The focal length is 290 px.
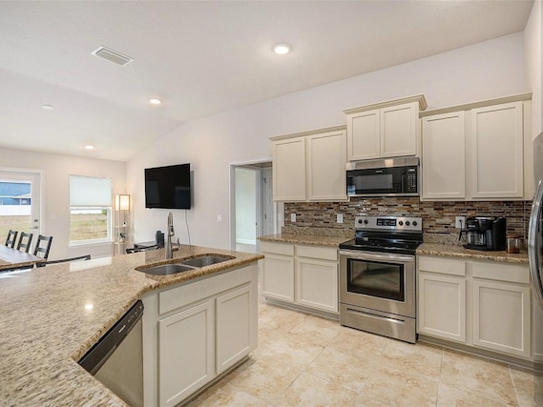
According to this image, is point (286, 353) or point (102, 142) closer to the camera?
point (286, 353)

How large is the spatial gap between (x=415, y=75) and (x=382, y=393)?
312 cm

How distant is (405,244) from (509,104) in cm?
150

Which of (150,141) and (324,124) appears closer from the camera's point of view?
(324,124)

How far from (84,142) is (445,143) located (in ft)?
19.5

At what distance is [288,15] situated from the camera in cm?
245

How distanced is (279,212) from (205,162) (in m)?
1.76

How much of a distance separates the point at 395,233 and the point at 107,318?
2.97m

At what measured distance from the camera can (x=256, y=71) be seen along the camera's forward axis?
346cm

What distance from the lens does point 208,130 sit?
5.09 metres

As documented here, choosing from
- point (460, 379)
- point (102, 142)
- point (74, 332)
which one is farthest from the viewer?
point (102, 142)

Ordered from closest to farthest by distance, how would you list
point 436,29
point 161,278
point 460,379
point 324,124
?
point 161,278 → point 460,379 → point 436,29 → point 324,124

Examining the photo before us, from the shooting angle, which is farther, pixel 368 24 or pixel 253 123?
pixel 253 123

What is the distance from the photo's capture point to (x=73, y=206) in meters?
6.03

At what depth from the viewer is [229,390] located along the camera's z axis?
2.07m

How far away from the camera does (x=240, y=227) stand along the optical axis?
7.69 metres

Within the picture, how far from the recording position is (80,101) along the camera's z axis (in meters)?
4.26

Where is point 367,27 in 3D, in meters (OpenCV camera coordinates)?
(0.87, -1.59, 2.61)

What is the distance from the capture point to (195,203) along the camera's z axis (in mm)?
5297

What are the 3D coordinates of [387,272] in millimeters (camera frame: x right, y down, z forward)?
(1131, 666, 2823)

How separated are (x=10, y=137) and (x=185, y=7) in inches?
178

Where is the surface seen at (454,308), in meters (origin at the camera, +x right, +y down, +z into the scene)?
(1.59, 0.91, 2.52)

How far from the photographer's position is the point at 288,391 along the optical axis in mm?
2074
